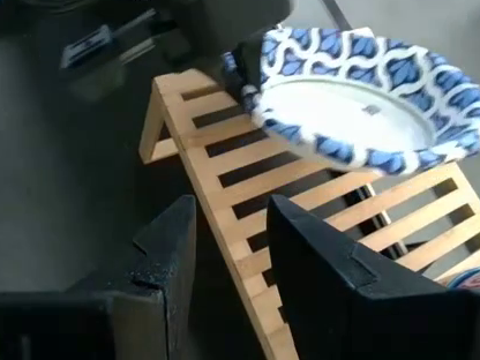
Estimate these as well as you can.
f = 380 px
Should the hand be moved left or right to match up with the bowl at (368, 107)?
right
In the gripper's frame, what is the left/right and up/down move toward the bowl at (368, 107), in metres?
right: 0.127; down: 0.021
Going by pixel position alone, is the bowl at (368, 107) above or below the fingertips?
above
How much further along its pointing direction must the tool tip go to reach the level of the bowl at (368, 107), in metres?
0.214
